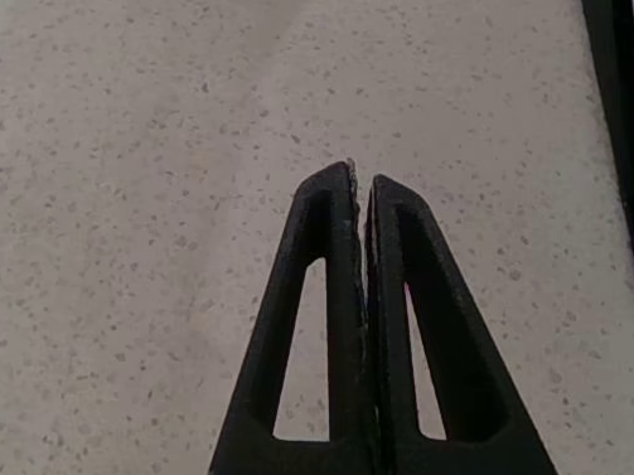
Input: Find the distance between the point at x=598, y=352 and the camera. I need it in mm.
Output: 299 mm
Input: What's farther from the viewpoint: the point at x=416, y=24 or the point at x=494, y=274?
Output: the point at x=416, y=24
Input: depth from camera for the point at x=571, y=150
I need it in mm.
Output: 327 mm
Input: Quick sanity check: the point at x=251, y=282 more than 700 mm out from the camera?
Output: no
